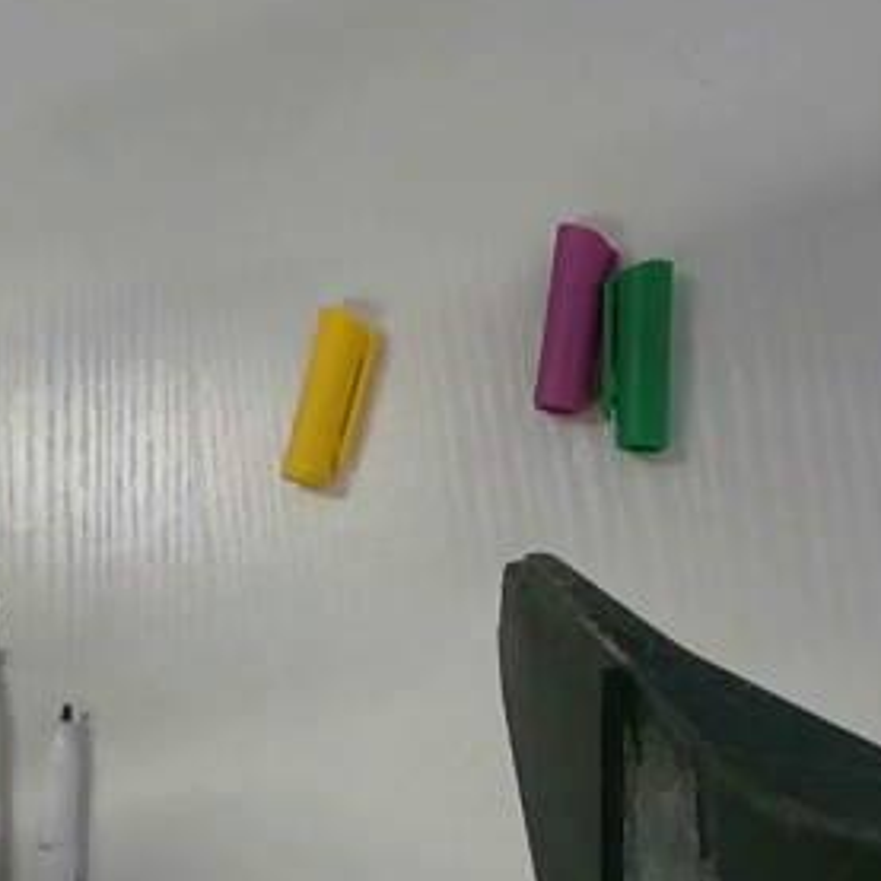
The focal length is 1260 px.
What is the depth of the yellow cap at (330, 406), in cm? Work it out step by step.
Real size ≈ 4.2 cm
Endpoints: (311, 486), (355, 311)
Size in pixels = sqrt((355 - 311)^2 + (486 - 311)^2) = 180 px
Depth = focal length * real size / size in pixels = 1260 * 4.2 / 180 = 29.4 cm
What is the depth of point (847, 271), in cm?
26.5
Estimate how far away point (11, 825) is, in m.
0.301
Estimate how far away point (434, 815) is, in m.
0.268
